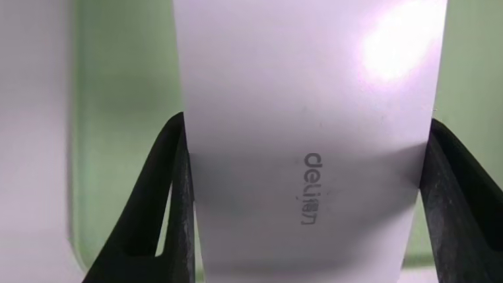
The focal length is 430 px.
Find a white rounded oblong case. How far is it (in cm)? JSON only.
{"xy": [305, 97], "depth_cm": 11.6}
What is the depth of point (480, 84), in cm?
34.9
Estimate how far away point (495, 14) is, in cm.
35.1
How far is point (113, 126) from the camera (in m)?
0.281
